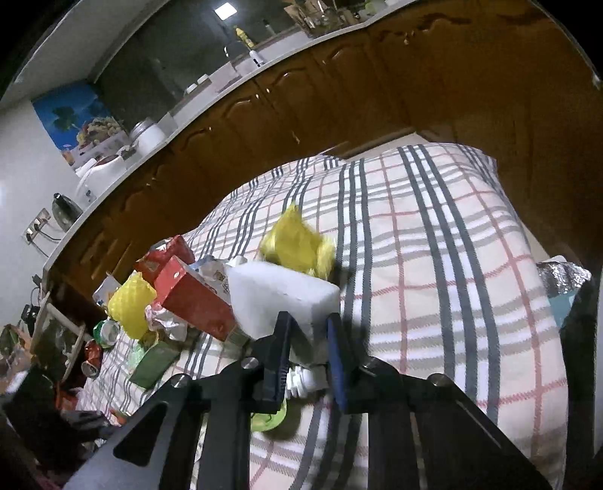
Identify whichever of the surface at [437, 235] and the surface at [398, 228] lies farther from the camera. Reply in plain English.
The surface at [398, 228], it's more distant.

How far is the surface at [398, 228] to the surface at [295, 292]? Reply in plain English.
Just about 10.5 cm.

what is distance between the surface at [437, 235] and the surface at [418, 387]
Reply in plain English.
Around 12.0 cm.

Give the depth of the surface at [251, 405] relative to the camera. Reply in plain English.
I'd estimate 6.4 cm.

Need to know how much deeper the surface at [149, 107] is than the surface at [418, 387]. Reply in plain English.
138.7 cm more distance.

